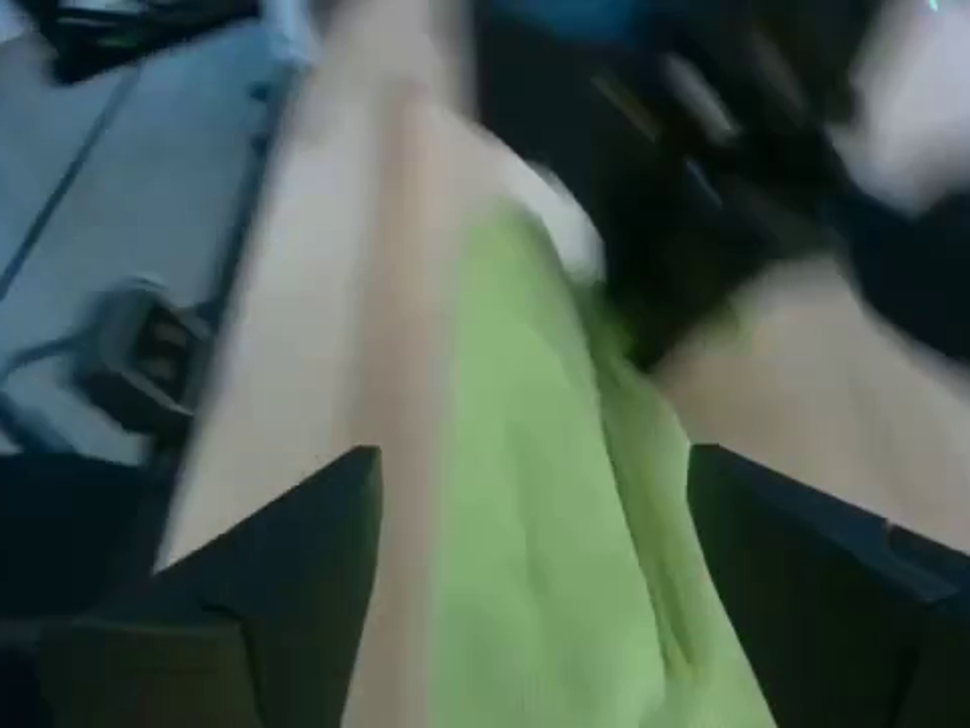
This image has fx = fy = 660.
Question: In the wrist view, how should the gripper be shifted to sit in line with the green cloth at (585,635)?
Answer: Right: 1.4 centimeters; down: 6.9 centimeters

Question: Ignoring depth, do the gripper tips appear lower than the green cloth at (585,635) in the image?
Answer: No

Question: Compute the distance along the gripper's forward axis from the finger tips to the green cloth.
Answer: 3.8 centimeters

